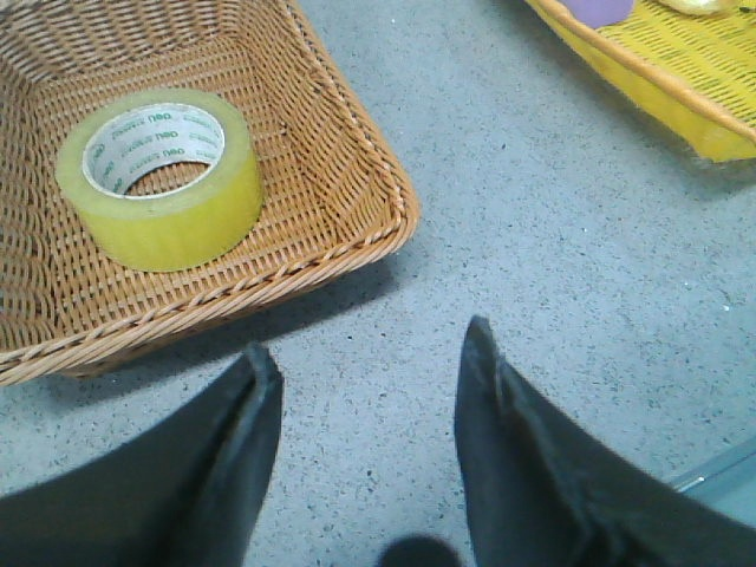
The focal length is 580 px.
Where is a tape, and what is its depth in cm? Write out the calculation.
Position in the image: (177, 229)
Edge pixels: (73, 206), (253, 153)
Size in pixels = sqrt((253 - 73)^2 + (206 - 153)^2) = 188 px
True size: about 10.1 cm
Distance = focal length * true size / size in pixels = 580 * 10.1 / 188 = 31.2 cm
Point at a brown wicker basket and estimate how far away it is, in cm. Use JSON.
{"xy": [79, 313], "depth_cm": 33.8}
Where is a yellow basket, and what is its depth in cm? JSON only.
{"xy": [686, 67], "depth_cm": 47.4}
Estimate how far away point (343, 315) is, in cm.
34.7
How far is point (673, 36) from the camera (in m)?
0.503
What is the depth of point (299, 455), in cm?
29.7
